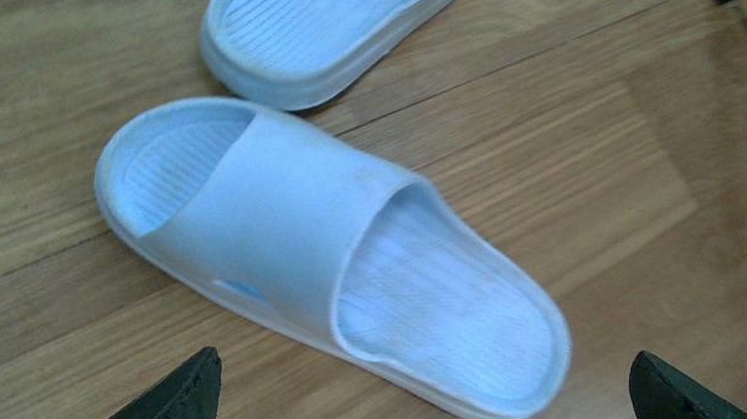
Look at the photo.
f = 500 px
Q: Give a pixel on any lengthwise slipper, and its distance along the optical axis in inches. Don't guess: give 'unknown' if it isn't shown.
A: (324, 13), 10.2 inches
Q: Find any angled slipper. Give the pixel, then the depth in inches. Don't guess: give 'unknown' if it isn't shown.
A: (324, 248), 7.1 inches
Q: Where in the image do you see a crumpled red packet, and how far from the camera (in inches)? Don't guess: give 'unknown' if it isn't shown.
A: unknown
